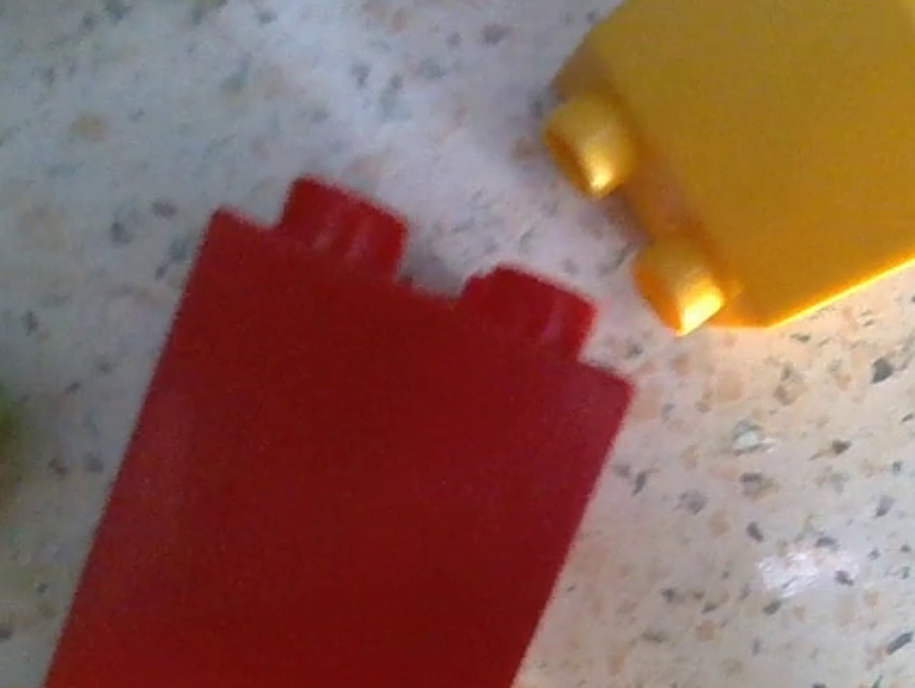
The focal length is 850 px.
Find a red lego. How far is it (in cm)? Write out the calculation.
Location: (365, 459)
Endpoints: (133, 439), (550, 593)
Apparent size = √((550 − 133)² + (593 − 439)²) = 445 px
Actual size ≈ 3.1 cm
Depth = focal length × actual size / apparent size = 850 × 3.1 / 445 = 5.9 cm
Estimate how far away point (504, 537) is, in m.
0.062
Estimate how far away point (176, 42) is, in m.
0.079
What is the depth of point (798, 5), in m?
0.064
